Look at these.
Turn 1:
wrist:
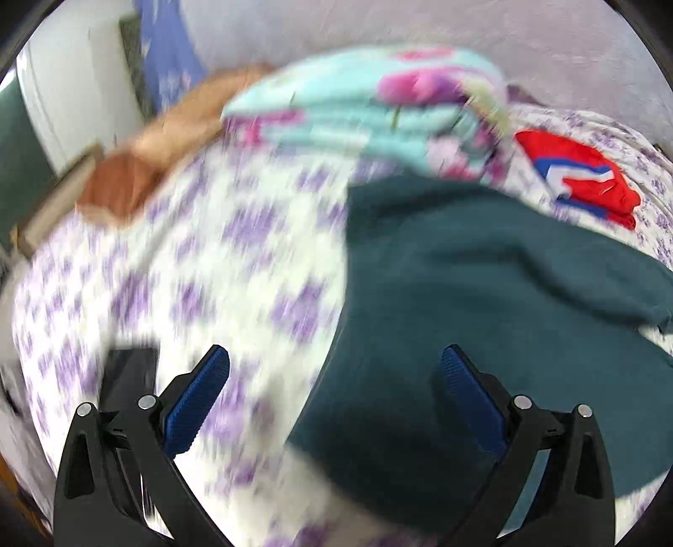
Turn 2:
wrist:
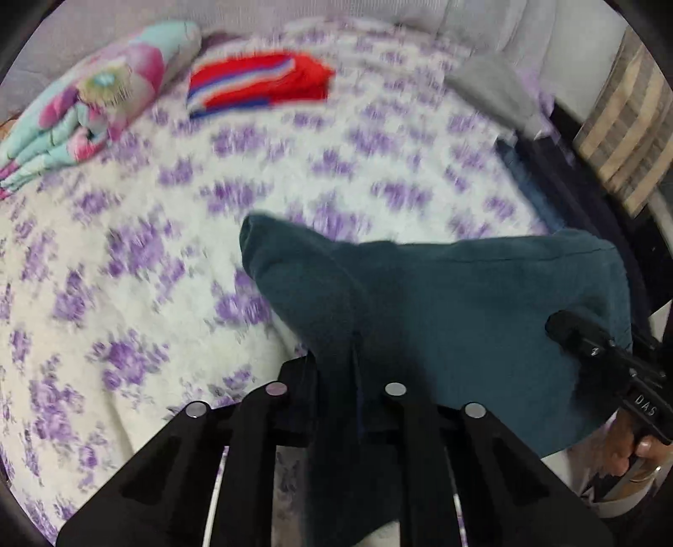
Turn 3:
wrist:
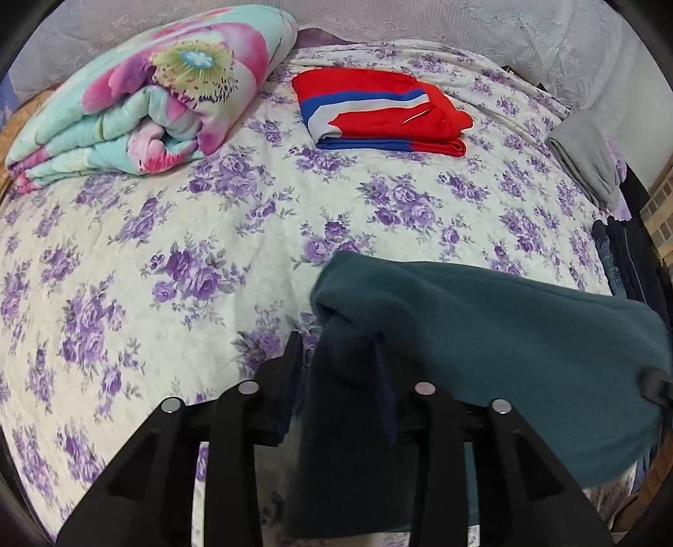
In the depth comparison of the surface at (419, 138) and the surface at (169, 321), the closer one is the surface at (169, 321).
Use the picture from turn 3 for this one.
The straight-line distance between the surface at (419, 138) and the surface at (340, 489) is 344 millimetres.
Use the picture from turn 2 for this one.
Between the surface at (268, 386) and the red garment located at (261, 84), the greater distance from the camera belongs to the red garment located at (261, 84).
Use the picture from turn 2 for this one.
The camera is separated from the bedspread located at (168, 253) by 172 millimetres.
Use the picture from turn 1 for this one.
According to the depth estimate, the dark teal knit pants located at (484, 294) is 157 millimetres from the camera.
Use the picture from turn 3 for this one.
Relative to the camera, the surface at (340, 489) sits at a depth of 98 millimetres.
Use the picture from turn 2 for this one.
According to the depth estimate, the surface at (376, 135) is 292 millimetres from the camera.
